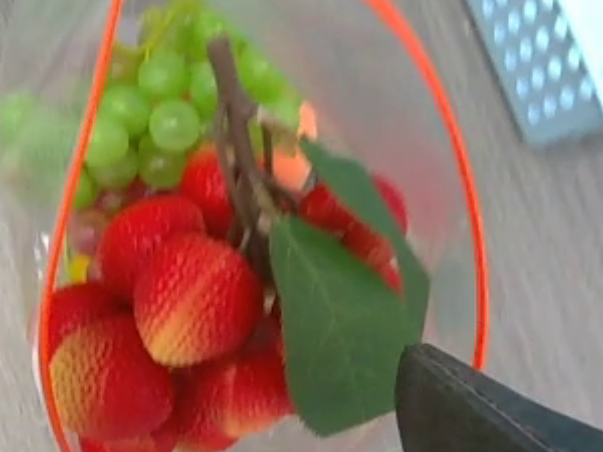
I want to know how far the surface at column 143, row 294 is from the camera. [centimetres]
It's roughly 21.9 cm from the lens.
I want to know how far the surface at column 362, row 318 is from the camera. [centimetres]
21.2 cm from the camera.
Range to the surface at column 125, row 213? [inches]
Close to 9.5 in.
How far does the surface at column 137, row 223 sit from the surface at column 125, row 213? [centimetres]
It comes to 0.8 cm.
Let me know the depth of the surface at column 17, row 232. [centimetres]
Around 37.6 cm.
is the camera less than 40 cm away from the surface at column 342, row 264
yes
